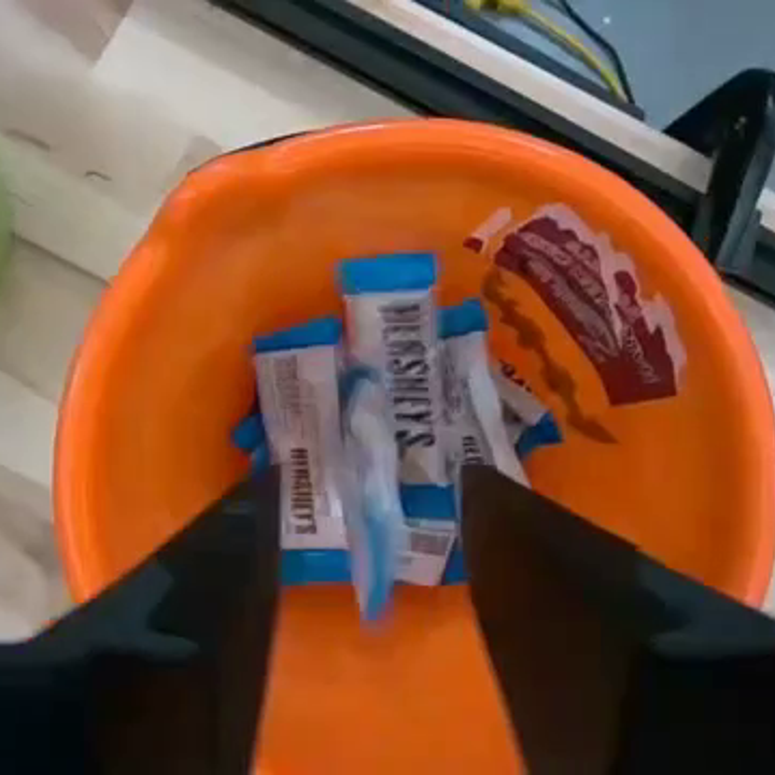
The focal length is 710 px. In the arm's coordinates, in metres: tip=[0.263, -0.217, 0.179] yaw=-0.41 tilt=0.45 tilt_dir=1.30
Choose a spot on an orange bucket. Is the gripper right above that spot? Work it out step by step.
Orange bucket: pixel (618, 334)
Spot straight below the gripper: (378, 472)
Error right in the image ≈ 0.066 m
Error up in the image ≈ 0.039 m
Image right, in the arm's axes = (cos(yaw), sin(yaw)) = (cos(-0.41), sin(-0.41)) = (0.917, -0.399)
Image up, in the arm's axes = (-sin(yaw), cos(yaw)) = (0.399, 0.917)
Move = error right * image right + error up * image up = 0.066 * (0.917, -0.399) + 0.039 * (0.399, 0.917) = (0.076, 0.009) m
Target = tip + move = (0.263, -0.217) + (0.076, 0.009) = (0.339, -0.208) m
Distance to move = sqrt(0.076^2 + 0.009^2) = 0.077 m
Lined up (within 0.02 m)? 0.077 >= 0.02, so no
